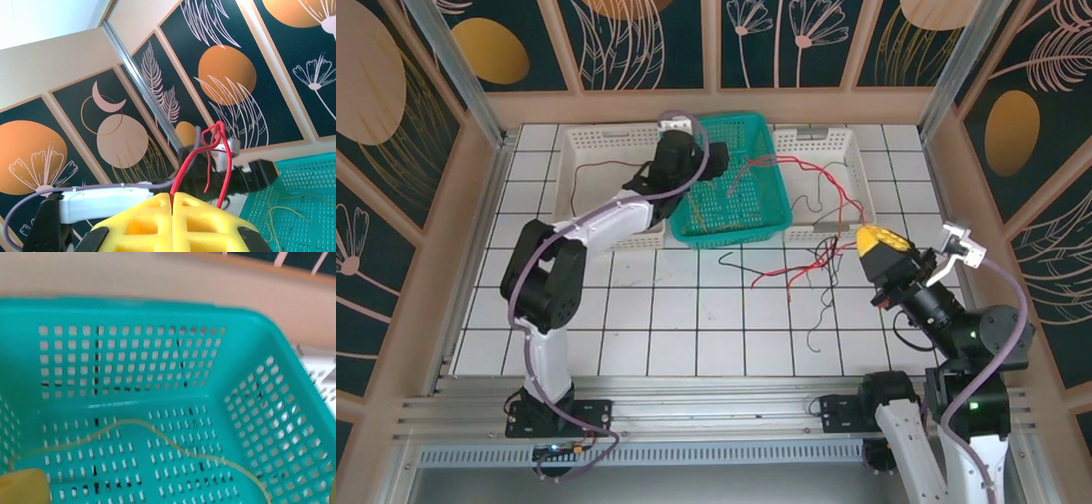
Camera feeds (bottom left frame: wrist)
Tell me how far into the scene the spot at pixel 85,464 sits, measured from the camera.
Roughly 27.0 cm.
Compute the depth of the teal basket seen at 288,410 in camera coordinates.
Roughly 26.5 cm.
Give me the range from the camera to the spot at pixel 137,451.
Roughly 29.0 cm.
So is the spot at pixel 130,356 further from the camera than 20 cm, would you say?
Yes.
